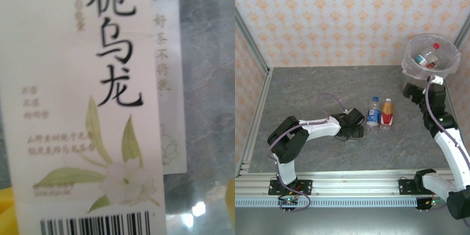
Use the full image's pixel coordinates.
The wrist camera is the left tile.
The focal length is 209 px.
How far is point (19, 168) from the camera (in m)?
0.054
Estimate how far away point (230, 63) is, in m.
0.101
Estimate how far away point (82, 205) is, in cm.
5.6
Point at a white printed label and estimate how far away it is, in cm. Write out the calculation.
Position in the image: (79, 115)
Edges: (2, 114), (157, 105)
Span in pixels = √((157 − 2)² + (114 − 105)²) = 155 px
Actual span ≈ 4.1 cm
Distance = focal length × actual span ÷ span in pixels = 209 × 4.1 ÷ 155 = 5.5 cm
